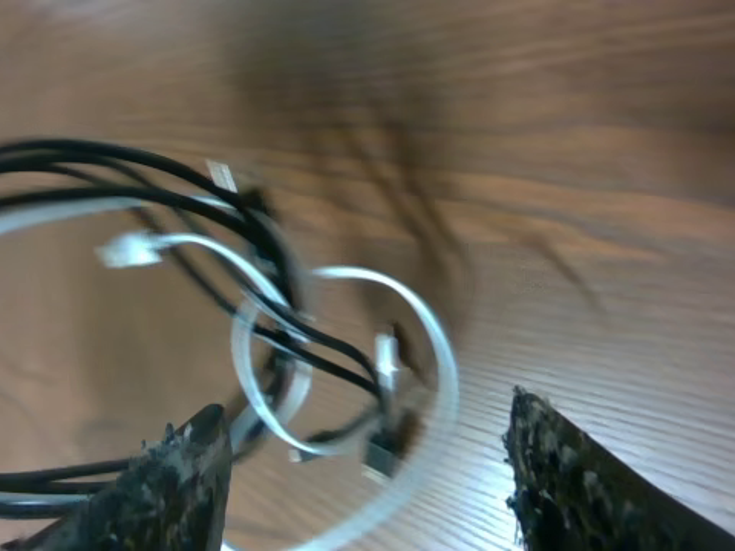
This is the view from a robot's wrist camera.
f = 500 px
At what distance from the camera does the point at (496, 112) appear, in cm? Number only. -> 22
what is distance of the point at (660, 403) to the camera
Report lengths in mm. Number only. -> 181
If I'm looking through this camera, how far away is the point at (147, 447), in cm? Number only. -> 40
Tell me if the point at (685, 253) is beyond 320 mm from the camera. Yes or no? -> No
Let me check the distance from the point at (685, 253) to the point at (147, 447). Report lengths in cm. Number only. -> 39
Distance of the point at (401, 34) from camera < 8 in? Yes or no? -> No
